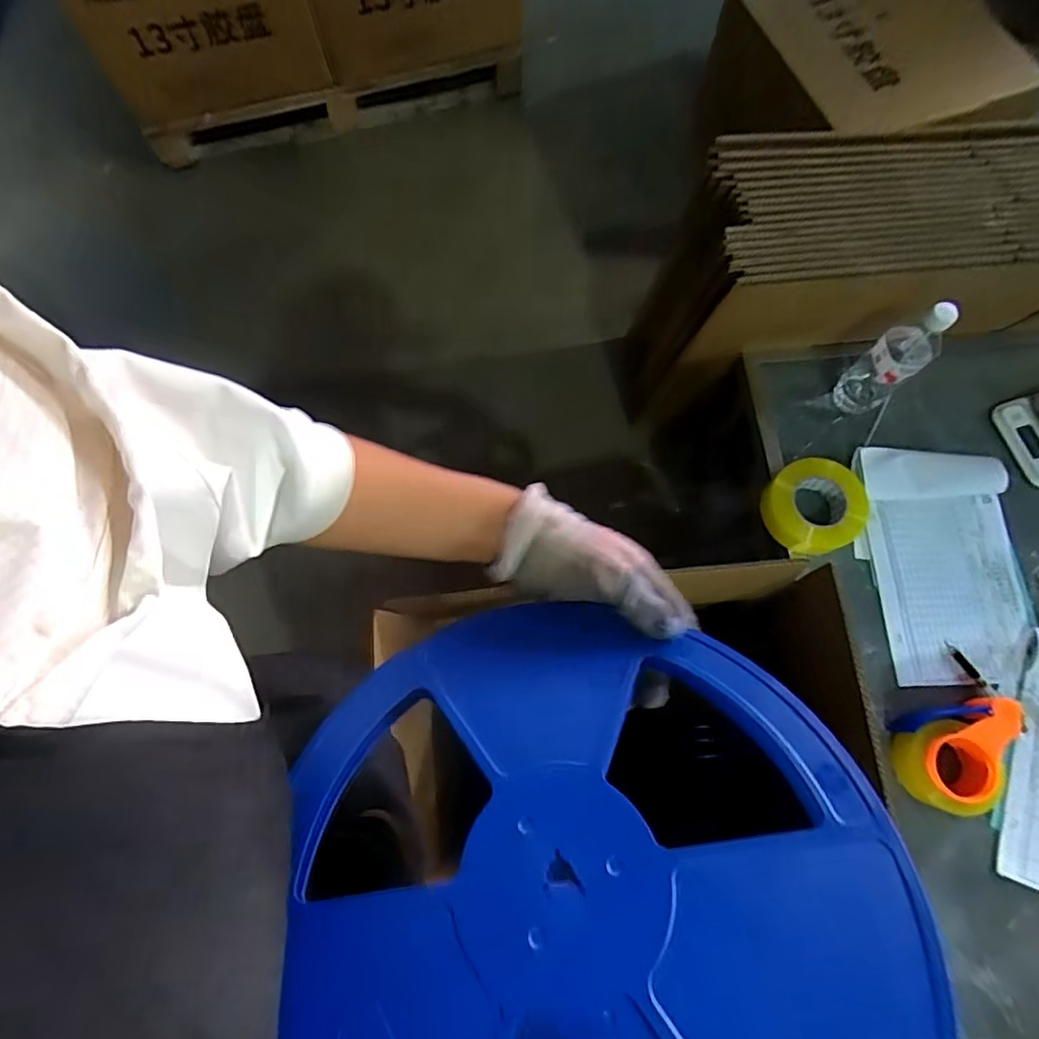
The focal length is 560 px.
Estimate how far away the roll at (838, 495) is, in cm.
83.0
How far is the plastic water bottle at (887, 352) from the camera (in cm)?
81.0
